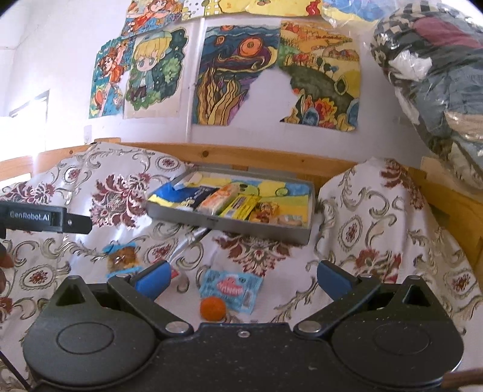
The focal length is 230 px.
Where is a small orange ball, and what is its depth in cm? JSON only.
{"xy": [212, 306], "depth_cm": 28.8}
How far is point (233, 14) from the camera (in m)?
0.56
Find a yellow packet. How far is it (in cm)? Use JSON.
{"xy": [242, 206], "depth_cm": 46.8}
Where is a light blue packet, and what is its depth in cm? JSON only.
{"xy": [237, 289], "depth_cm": 32.8}
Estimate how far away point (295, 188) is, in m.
0.59
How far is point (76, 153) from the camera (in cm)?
53.1
